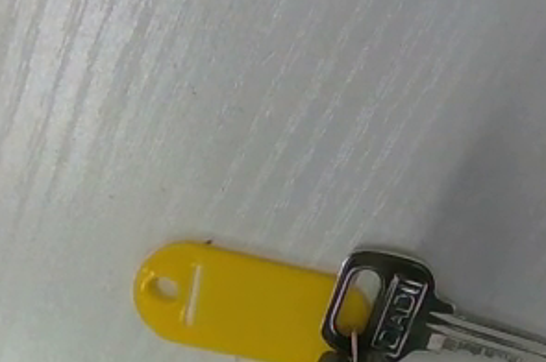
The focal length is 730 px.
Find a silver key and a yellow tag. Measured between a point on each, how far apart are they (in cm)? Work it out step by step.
Silver key: at (409, 322), depth: about 14.9 cm
Yellow tag: at (208, 298), depth: about 15.0 cm
Offset across the image: about 4.2 cm
Depth offset = 15.0 - 14.9 = 0.1 cm
Total distance = sqrt(offset across the image^2 + depth offset^2) = sqrt(4.2^2 + 0.1^2) = 4.2 cm
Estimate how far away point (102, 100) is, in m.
0.134
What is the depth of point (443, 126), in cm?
13.4
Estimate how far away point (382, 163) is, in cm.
13.8
